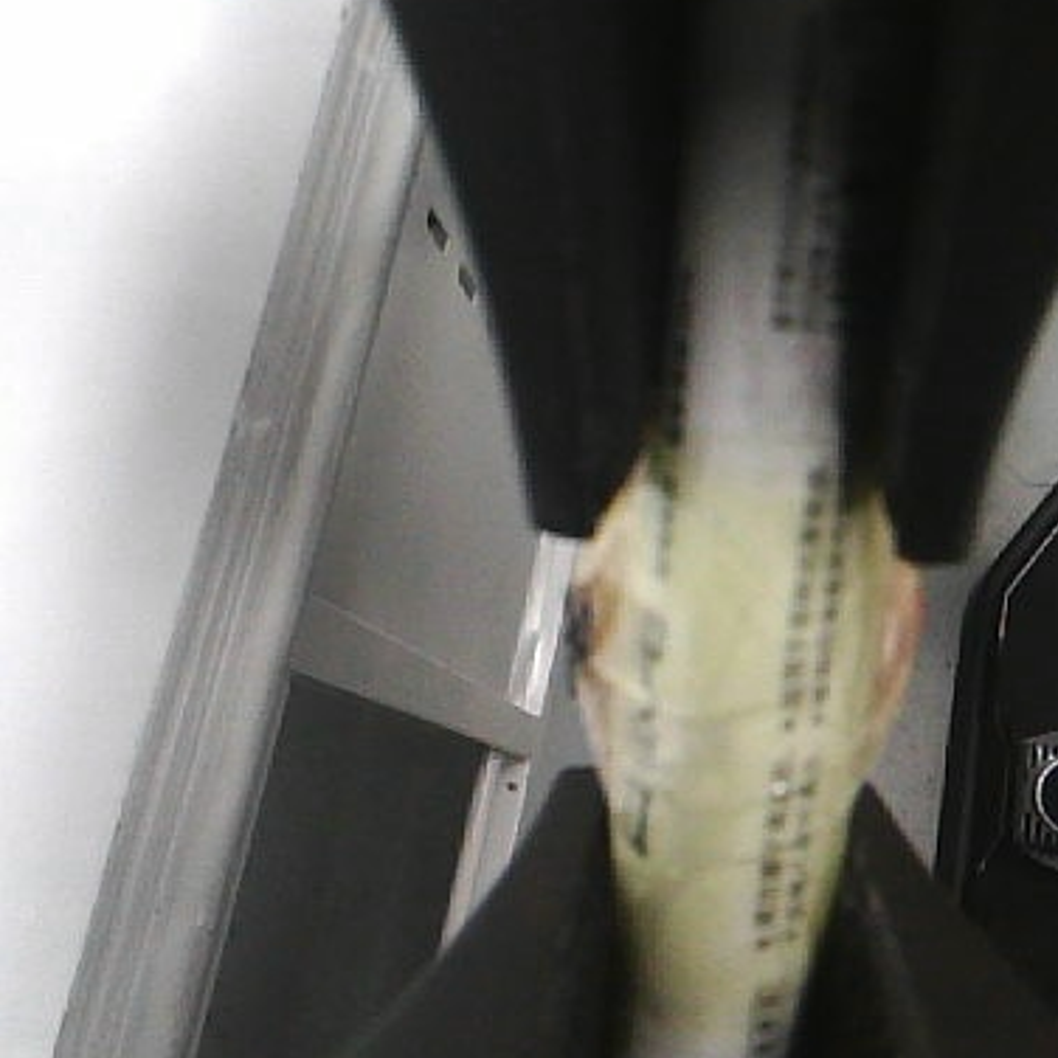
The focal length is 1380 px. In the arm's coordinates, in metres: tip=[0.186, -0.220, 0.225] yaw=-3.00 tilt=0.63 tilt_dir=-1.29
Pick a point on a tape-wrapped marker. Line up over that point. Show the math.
Tape-wrapped marker: at (744, 797)
Going straight down, the gripper lands at: (714, 881)
Offset right in the image ≈ 0.004 m
Offset up in the image ≈ 0.006 m
Image right, in the arm's axes = (cos(yaw), sin(yaw)) = (cos(-3.00), sin(-3.00)) = (-0.990, -0.141)
Image up, in the arm's axes = (-sin(yaw), cos(yaw)) = (0.141, -0.990)
Move = offset right · image right + offset up · image up = 0.004 · (-0.990, -0.141) + 0.006 · (0.141, -0.990) = (-0.003, -0.007) m
New position = tip + move = (0.186, -0.220) + (-0.003, -0.007) = (0.183, -0.227) m
Length of the move = √((-0.003)² + (-0.007)²) = 0.008 m
Lined up before moving (within 0.02 m)? 0.008 < 0.02, so yes
